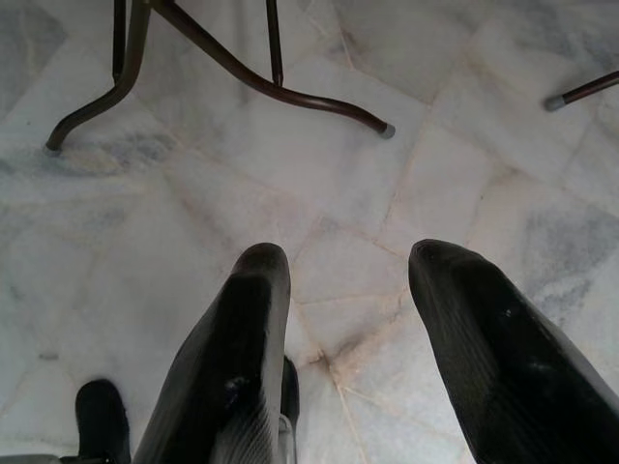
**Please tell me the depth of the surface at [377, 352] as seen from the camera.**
651 millimetres

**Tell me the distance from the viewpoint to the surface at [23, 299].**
677 millimetres

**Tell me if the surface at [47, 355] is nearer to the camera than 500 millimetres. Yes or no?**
No

